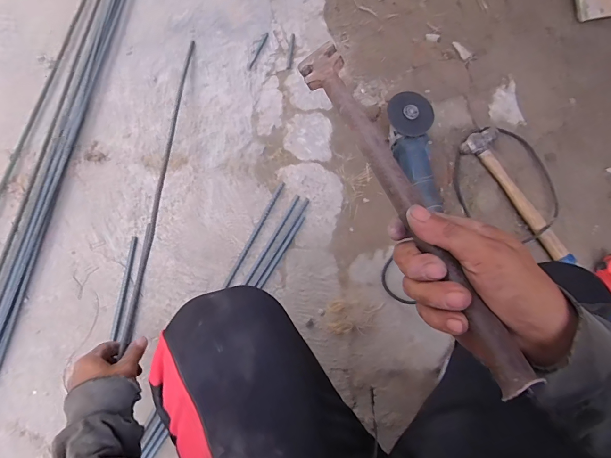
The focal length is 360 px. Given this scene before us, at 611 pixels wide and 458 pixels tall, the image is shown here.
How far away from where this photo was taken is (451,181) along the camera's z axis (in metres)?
0.75

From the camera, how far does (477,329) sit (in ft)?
0.74

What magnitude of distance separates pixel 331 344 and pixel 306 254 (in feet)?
0.58

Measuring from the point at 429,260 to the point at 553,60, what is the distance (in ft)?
3.02

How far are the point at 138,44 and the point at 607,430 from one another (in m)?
1.05

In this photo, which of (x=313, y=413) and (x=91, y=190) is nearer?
(x=313, y=413)

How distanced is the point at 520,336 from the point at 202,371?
0.24 m

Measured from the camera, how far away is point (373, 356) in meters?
0.66

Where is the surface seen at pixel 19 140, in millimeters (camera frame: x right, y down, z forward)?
(-607, -188, 805)

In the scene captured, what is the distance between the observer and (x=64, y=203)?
764 millimetres

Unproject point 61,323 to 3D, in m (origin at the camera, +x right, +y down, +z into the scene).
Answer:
(-0.450, 0.175, 0.698)

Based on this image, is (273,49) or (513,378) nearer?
(513,378)

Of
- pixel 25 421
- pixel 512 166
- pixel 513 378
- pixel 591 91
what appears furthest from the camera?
pixel 591 91

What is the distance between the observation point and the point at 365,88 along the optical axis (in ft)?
2.75

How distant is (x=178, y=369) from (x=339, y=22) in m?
0.89

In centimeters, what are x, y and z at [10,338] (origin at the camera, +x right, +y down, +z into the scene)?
(-53.4, 20.0, 68.9)

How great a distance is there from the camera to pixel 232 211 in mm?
746

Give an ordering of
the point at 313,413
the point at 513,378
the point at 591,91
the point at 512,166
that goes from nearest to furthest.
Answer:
the point at 513,378 < the point at 313,413 < the point at 512,166 < the point at 591,91

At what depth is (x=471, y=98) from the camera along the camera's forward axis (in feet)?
2.70

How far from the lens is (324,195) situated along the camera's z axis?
0.75 metres

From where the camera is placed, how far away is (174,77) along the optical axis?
846 millimetres

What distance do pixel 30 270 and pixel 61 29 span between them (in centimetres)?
57.9

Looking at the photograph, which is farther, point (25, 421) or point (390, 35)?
point (390, 35)
